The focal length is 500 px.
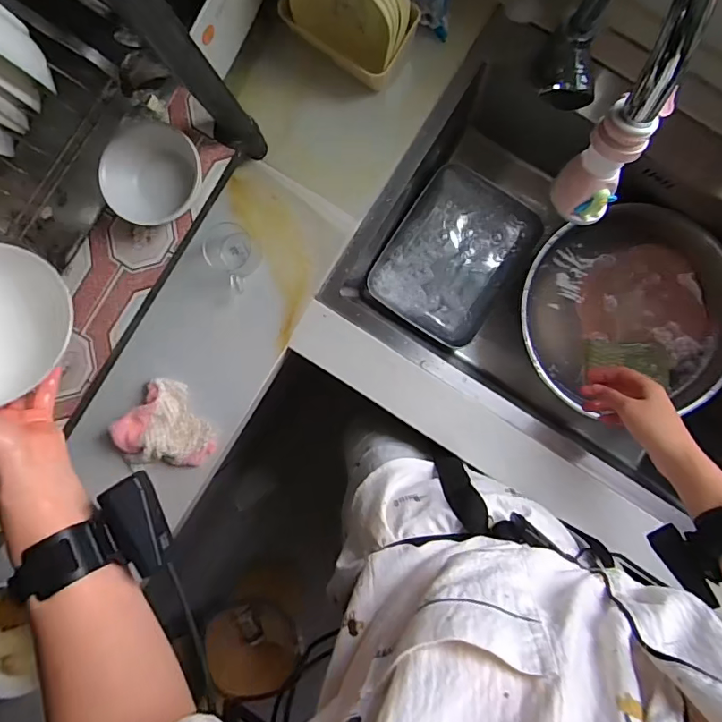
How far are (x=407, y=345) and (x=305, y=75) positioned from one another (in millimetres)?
384

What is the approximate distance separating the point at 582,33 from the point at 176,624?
5.023ft

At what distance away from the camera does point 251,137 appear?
1.846 feet

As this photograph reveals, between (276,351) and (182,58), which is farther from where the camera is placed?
(276,351)

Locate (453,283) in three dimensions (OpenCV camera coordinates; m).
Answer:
(0.154, -0.135, 0.828)

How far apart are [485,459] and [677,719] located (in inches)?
16.61

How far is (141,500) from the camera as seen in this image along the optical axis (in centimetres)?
38.4

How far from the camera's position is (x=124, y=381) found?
0.656m

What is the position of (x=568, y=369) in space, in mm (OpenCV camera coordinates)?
(309, 9, 746)

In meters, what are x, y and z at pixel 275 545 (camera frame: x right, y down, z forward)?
(-0.231, 0.483, 1.412)

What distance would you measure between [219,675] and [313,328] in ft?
3.595

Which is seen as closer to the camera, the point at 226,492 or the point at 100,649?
the point at 100,649

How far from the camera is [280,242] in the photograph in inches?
25.01

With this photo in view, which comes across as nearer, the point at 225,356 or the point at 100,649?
the point at 100,649

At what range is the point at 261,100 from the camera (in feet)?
2.096

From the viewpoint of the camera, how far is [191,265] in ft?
2.113

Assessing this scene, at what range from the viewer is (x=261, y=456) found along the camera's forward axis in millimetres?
1402

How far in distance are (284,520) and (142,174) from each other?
1.068 metres

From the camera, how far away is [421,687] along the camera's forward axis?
230 millimetres

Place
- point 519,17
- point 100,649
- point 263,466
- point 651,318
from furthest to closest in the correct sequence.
point 263,466 → point 651,318 → point 519,17 → point 100,649

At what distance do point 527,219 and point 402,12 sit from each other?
39.6cm

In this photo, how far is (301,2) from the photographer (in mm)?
546

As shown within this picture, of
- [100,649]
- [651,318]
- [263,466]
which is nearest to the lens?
[100,649]
